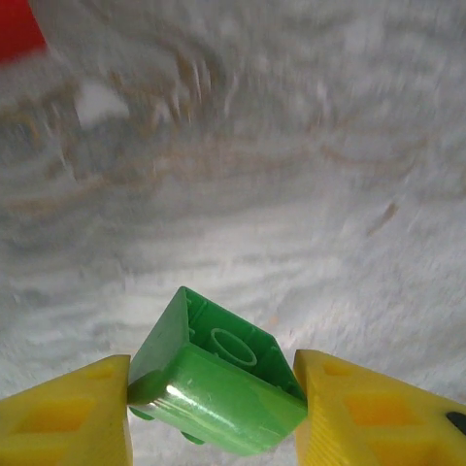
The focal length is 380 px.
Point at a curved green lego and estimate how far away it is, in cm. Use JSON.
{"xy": [213, 376], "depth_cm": 7.8}
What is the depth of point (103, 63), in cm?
16.2
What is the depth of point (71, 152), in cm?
16.2
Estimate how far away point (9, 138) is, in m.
0.156
